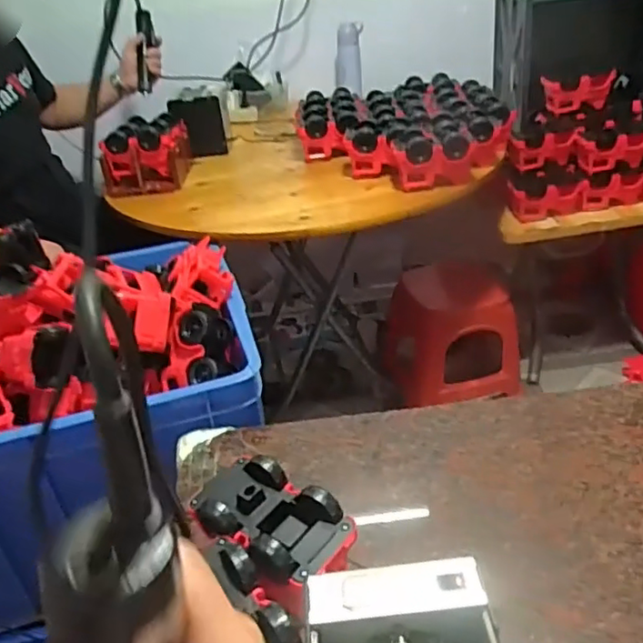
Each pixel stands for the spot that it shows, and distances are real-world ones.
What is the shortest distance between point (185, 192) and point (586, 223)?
948 mm

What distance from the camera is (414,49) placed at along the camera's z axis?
1.87 m

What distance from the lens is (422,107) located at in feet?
4.46

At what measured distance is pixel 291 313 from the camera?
233.7 centimetres

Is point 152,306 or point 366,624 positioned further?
point 152,306

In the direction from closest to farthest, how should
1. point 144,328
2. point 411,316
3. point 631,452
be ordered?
point 631,452, point 144,328, point 411,316

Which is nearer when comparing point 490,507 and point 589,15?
point 490,507

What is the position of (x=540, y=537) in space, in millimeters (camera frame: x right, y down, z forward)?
(221, 217, 613)

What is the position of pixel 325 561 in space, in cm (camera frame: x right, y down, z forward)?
(0.3, 20.5, 52.0)

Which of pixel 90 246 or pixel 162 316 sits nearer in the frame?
pixel 162 316

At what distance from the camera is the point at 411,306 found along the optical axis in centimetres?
173.7

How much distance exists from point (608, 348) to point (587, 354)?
0.269ft

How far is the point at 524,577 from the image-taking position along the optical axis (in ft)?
1.90

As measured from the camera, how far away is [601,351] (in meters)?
1.99

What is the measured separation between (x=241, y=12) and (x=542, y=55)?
3.456 ft

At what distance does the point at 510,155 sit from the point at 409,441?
98.8 centimetres

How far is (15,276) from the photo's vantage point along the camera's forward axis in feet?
2.85

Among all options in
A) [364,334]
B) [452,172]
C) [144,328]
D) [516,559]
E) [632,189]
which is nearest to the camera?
[516,559]

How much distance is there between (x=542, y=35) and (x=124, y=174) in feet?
3.71

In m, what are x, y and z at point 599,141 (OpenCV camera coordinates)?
(0.640, -0.414, 1.402)

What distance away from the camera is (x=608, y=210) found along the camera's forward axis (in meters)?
1.45

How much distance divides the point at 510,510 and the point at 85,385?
557 mm

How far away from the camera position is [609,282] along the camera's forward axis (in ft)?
6.33
